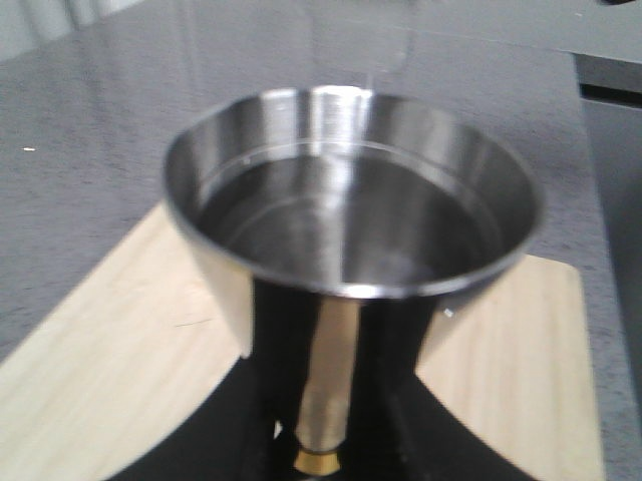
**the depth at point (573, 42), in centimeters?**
71cm

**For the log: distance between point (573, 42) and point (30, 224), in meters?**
0.71m

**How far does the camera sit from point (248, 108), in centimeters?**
9cm

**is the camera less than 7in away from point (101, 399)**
no

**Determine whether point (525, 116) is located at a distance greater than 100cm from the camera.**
no

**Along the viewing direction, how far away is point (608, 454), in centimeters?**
24cm

